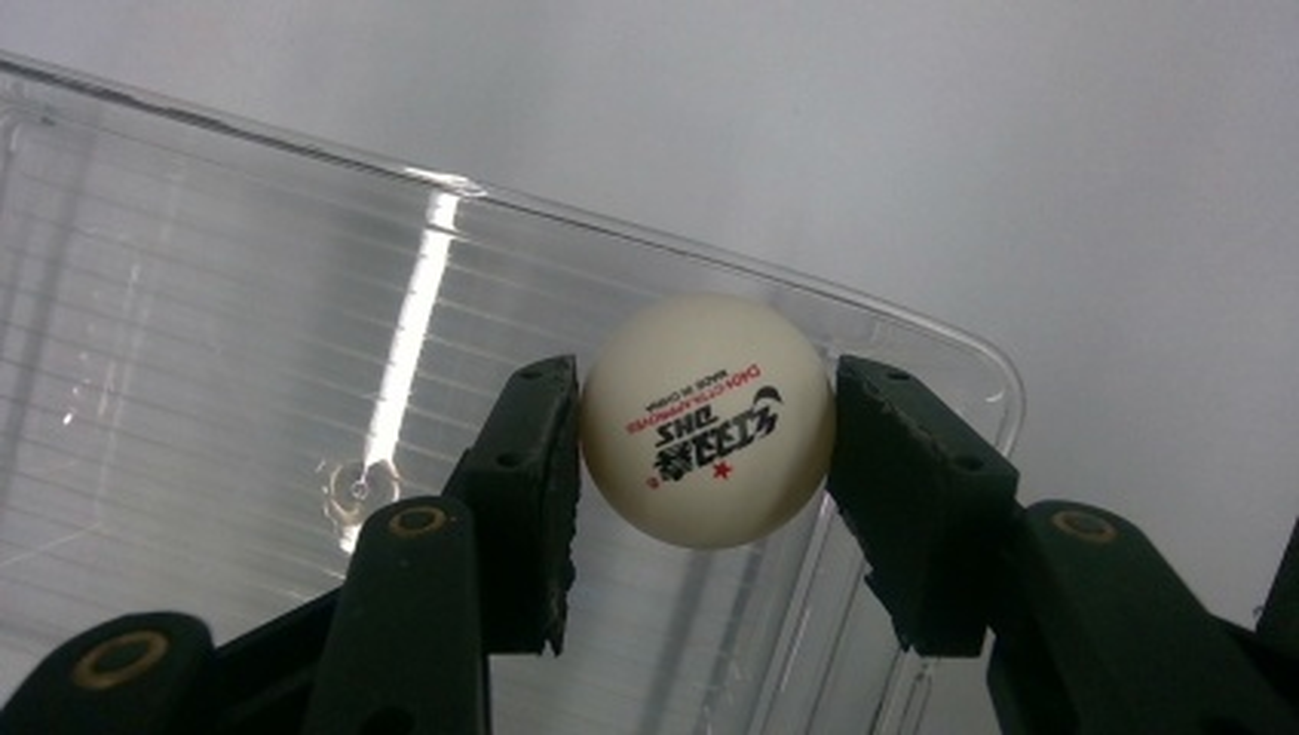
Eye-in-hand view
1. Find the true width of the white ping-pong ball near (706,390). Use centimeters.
3.3 cm or so.
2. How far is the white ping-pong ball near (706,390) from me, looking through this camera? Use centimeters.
Estimated at 7.9 cm.
